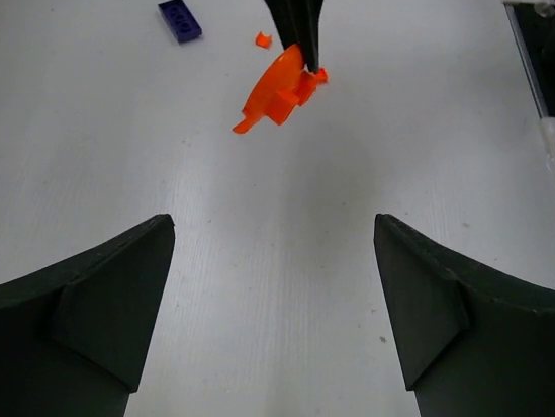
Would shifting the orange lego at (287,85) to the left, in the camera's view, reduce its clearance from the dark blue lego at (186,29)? yes
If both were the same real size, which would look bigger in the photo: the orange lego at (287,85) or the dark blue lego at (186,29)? the orange lego
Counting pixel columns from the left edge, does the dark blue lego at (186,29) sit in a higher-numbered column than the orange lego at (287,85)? no
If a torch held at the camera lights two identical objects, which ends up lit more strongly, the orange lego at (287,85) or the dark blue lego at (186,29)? the orange lego
